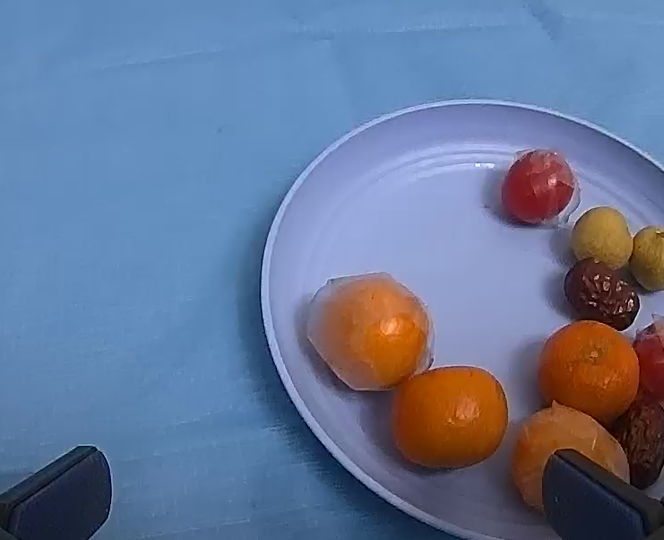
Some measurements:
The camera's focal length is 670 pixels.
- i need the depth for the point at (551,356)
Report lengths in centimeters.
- Somewhere near 22.5 cm.
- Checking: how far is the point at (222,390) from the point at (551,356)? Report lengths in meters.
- About 0.118 m apart.
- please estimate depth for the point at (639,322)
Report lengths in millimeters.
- It's 258 mm away.
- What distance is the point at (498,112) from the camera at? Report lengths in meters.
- About 0.299 m from the camera.
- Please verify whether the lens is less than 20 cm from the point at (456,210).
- No
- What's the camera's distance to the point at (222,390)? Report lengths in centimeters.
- Depth: 23.7 cm.
